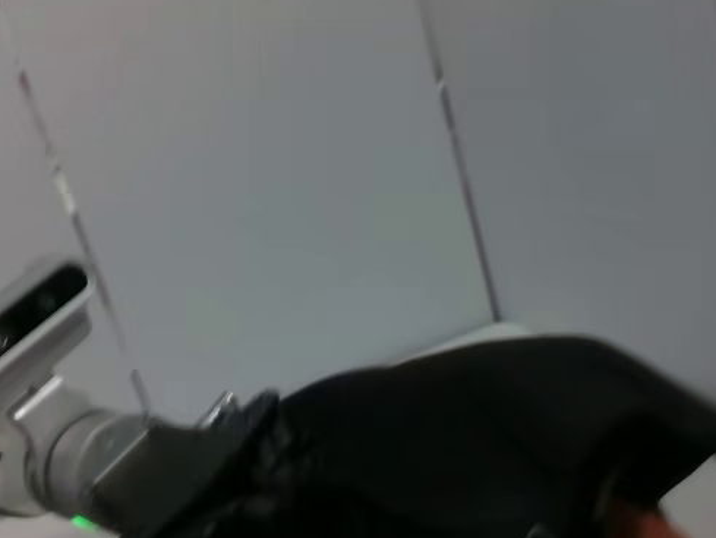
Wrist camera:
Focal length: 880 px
The spot at pixel [709, 94] sits 631 millimeters from the camera.
Seen from the camera, the spot at pixel [697, 22] lies at a depth of 619 millimeters.
The actual distance between the spot at pixel [79, 103] and the spot at pixel [709, 94] is close to 553 millimeters.
